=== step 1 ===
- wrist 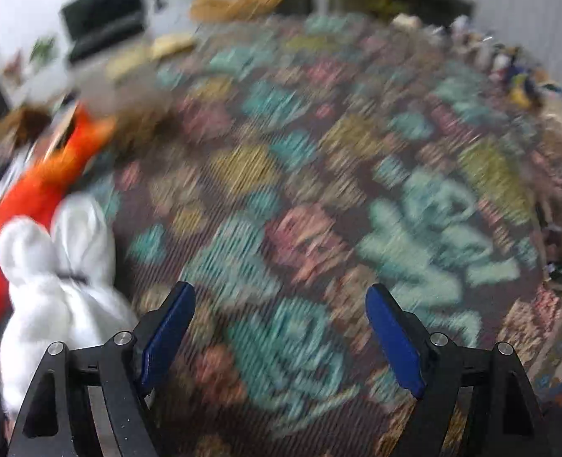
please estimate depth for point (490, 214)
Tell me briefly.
It's about 0.136 m away.
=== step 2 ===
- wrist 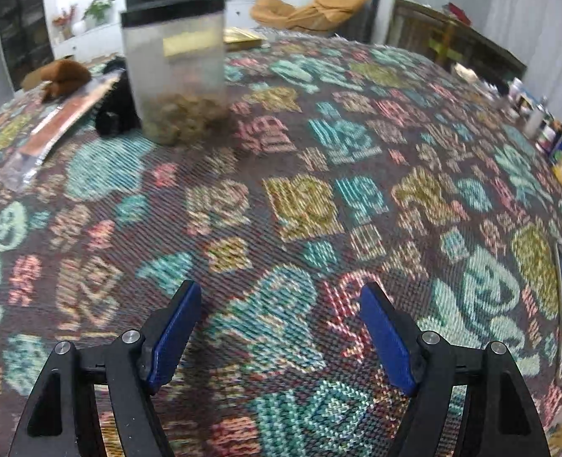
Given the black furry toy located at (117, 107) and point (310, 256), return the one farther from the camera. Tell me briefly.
It would be the black furry toy located at (117, 107).
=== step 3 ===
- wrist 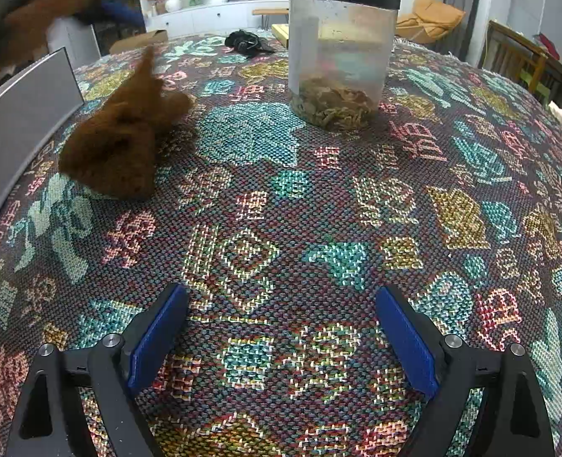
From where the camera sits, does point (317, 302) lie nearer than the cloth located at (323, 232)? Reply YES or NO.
YES
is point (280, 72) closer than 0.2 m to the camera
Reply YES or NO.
NO
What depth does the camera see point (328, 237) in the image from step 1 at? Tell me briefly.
Point (328, 237) in the image from step 1 sits about 0.131 m away.
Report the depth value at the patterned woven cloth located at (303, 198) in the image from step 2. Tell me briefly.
Somewhere near 0.163 m.
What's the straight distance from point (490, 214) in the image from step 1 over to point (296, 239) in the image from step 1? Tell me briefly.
Somewhere around 0.140 m.
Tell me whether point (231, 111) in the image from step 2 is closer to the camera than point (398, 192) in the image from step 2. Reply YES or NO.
NO
